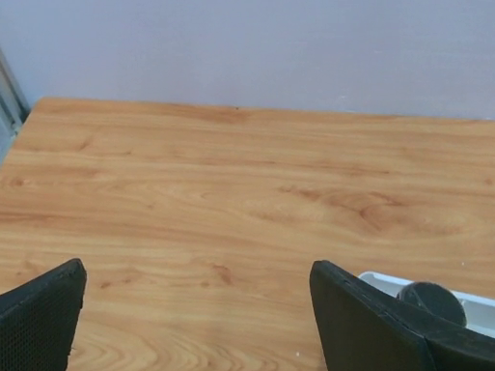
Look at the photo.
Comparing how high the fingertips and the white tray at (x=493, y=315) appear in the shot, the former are higher.
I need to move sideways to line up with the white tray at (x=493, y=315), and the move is 23.5 centimeters right.
